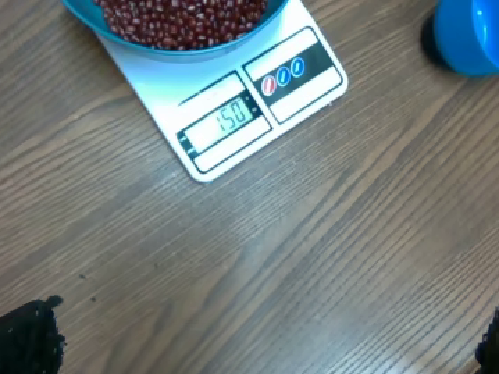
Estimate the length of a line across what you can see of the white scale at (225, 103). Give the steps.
True size: about 15.2 cm
Edge pixels: (150, 115), (306, 11)
Size in pixels = sqrt((306 - 150)^2 + (115 - 11)^2) = 187 px
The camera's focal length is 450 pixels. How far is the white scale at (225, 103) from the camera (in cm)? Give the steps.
Distance from the camera = focal length * true size / size in pixels = 450 * 15.2 / 187 = 36.6 cm
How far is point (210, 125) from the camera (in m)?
0.353
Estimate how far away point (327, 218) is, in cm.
37.8
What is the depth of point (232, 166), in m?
0.356
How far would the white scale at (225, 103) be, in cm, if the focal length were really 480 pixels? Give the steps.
Distance from the camera = focal length * true size / size in pixels = 480 * 15.2 / 187 = 39.0 cm
